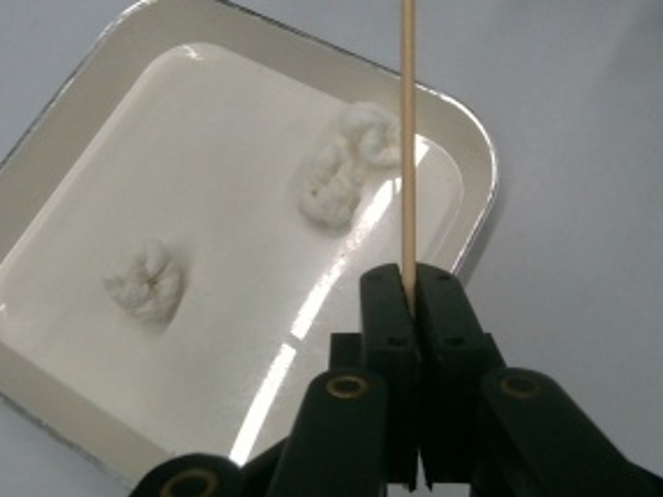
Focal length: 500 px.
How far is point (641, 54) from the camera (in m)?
0.184
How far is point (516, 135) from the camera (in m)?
0.179
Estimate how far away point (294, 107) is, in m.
0.185
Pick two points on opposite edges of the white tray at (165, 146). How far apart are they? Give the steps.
Actual span ≈ 15.0 cm
Edge pixels: (52, 431), (312, 41)
Apparent span = √((312 − 52)² + (431 − 41)²) = 469 px
